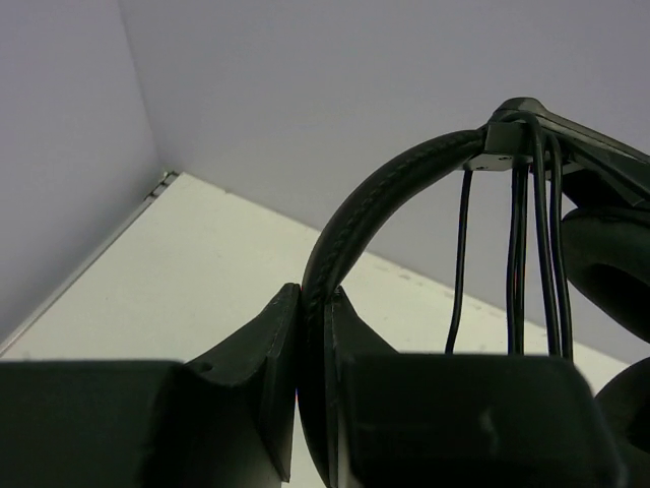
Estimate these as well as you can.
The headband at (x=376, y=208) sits 122mm from the camera.
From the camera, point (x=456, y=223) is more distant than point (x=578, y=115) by 154mm.
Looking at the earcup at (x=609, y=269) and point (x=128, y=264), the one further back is point (x=128, y=264).
